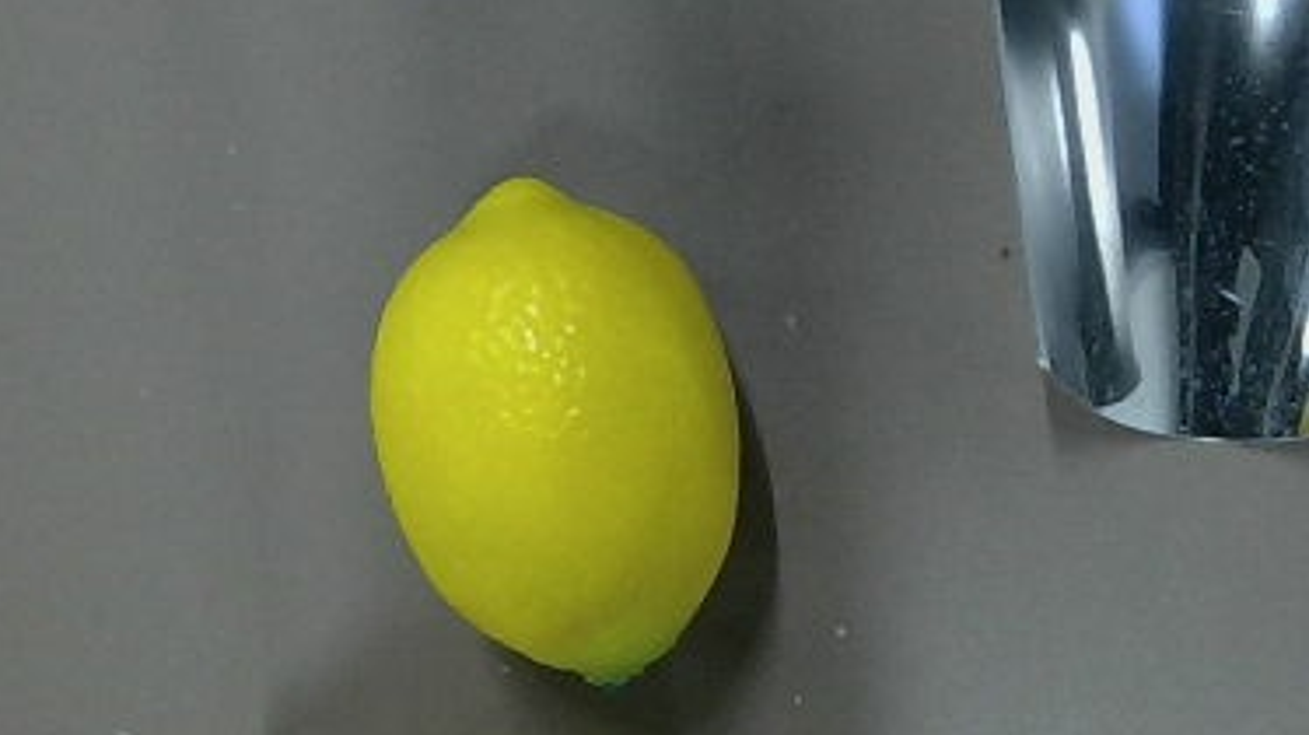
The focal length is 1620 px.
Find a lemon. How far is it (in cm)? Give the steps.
Location: (554, 390)
Edges: (463, 614), (652, 236)
Size in pixels = √((652 - 463)² + (614 - 236)²) = 423 px
Real size ≈ 7.5 cm
Depth = focal length × real size / size in pixels = 1620 × 7.5 / 423 = 28.7 cm
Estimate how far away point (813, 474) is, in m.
0.332
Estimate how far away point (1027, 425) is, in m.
0.327
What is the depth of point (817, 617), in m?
0.331
